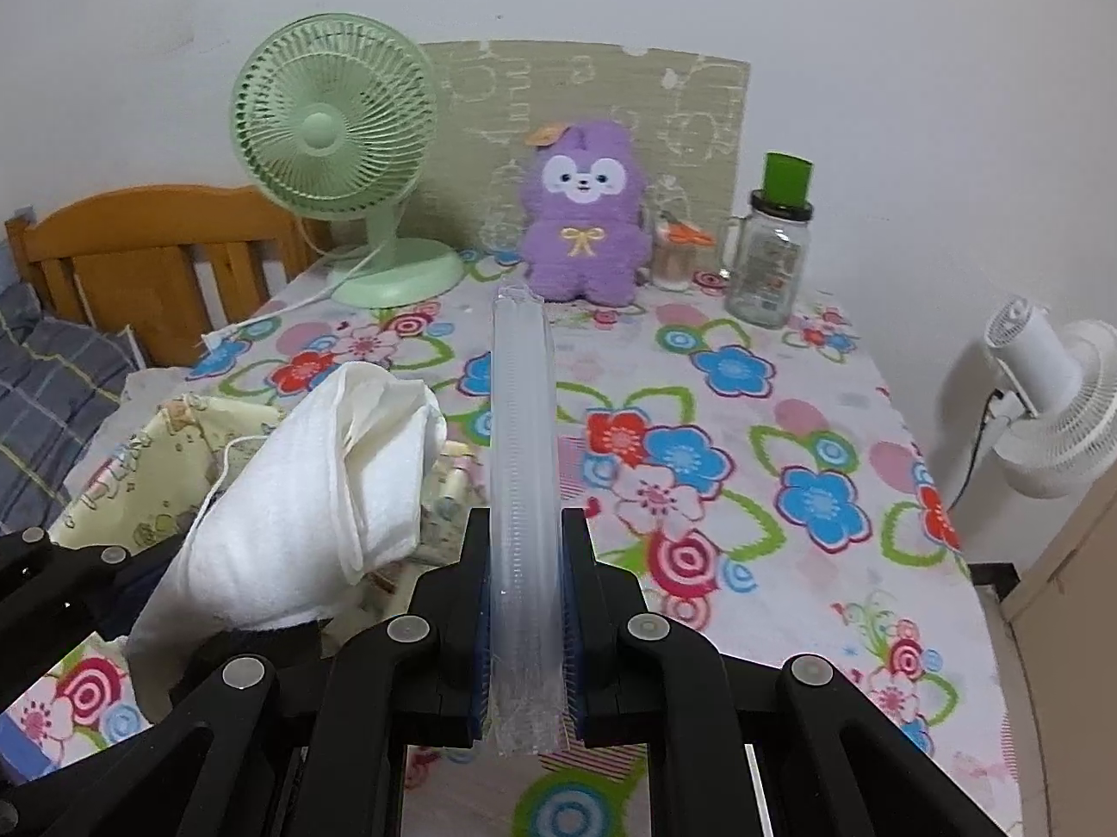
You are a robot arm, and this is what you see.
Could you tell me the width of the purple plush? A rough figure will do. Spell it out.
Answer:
twelve centimetres
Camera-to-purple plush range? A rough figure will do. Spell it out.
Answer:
fifty-four centimetres
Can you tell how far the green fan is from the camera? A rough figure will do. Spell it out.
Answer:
forty centimetres
